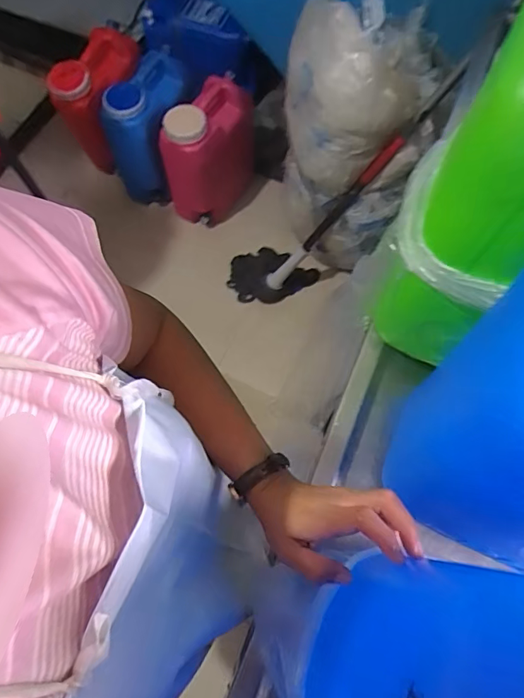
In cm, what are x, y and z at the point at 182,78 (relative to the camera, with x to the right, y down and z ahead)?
(-23.8, -81.2, 141.0)

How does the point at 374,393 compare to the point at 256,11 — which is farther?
the point at 256,11

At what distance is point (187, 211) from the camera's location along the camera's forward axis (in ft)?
5.23

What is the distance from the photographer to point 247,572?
1.685ft

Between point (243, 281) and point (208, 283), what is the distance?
0.13 meters

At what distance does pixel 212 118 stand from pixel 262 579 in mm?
1233

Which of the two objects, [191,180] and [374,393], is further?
[191,180]

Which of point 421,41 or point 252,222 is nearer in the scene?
point 421,41

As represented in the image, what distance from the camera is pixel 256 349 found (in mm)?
1505

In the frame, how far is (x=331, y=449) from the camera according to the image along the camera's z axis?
0.57 m

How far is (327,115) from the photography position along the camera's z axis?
103.2 centimetres

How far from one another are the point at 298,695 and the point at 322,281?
1.25 metres

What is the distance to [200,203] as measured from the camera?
4.859 feet

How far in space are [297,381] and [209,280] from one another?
18.29 inches

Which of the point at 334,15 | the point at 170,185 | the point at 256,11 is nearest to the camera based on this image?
the point at 334,15

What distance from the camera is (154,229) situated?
1639 millimetres

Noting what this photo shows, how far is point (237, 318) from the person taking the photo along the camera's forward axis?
61.15 inches

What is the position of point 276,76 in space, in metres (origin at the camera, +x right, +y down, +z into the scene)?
(0.045, -0.860, 1.481)

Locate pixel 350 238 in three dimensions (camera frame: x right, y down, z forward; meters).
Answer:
(0.250, -0.311, 1.326)

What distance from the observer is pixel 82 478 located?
255 mm

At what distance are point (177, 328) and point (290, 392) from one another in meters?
0.97

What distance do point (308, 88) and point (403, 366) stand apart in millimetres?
751

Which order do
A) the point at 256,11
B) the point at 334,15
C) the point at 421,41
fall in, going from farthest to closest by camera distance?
the point at 256,11, the point at 421,41, the point at 334,15
